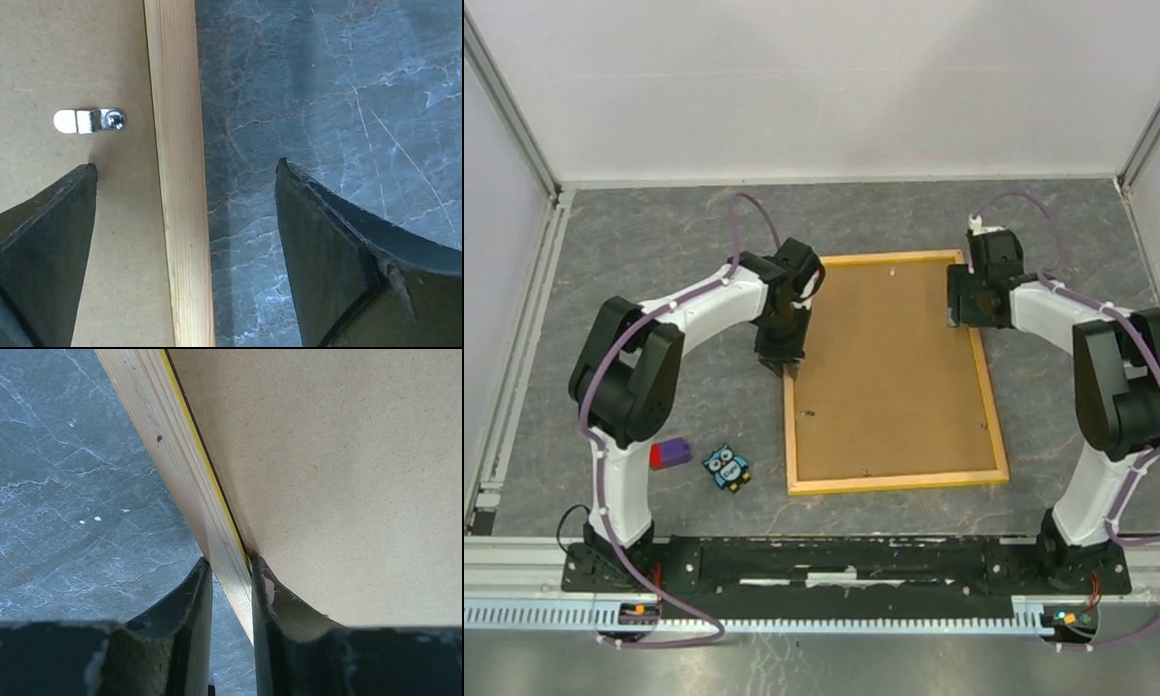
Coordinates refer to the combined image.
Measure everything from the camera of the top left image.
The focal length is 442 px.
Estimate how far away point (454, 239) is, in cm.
17.6
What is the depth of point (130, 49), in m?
0.152
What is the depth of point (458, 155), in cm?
16.6
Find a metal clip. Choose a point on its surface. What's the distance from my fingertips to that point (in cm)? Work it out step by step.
Where the fingertips would meet: pixel (184, 172), depth ≈ 15.0 cm
Metal clip: pixel (91, 122), depth ≈ 15.7 cm
Forward = object depth − fingertip depth = 15.7 − 15.0 = 0.7 cm
Right of the fingertips ≈ -3.3 cm
Down from the fingertips ≈ -1.7 cm
Straight-line distance = √(forward² + right² + down²) = √(0.7² + (-3.3)² + (-1.7)²) = 3.8 cm
